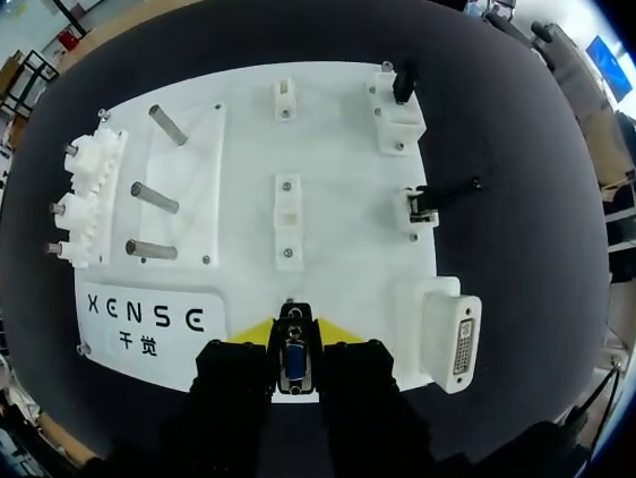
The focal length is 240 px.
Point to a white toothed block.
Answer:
(86, 193)

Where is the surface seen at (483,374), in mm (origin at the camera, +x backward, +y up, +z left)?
(-144, -115, -143)

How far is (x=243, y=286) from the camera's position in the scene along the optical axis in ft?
0.455

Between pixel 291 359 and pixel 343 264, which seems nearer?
pixel 291 359

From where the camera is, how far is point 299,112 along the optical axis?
6.02 inches

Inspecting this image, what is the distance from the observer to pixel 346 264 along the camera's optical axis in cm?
14.3

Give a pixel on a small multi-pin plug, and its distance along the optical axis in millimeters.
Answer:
(293, 358), 87 millimeters

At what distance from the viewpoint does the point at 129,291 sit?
5.17 inches

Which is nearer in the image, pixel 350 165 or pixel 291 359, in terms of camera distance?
pixel 291 359

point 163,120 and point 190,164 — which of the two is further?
point 190,164

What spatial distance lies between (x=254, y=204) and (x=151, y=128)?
121 mm

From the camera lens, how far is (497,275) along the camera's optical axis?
0.505 ft

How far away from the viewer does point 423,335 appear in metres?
0.109

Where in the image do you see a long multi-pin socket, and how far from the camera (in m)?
(463, 344), 0.083 m

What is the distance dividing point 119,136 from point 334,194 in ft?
0.630

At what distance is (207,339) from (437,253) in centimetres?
16.4

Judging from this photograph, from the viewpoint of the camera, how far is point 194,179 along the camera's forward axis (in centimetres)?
13.9

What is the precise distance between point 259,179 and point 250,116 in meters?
0.052

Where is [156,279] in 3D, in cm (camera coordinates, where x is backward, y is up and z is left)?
(-13.5, -2.8, 10.9)

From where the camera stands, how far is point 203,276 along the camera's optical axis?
0.138m
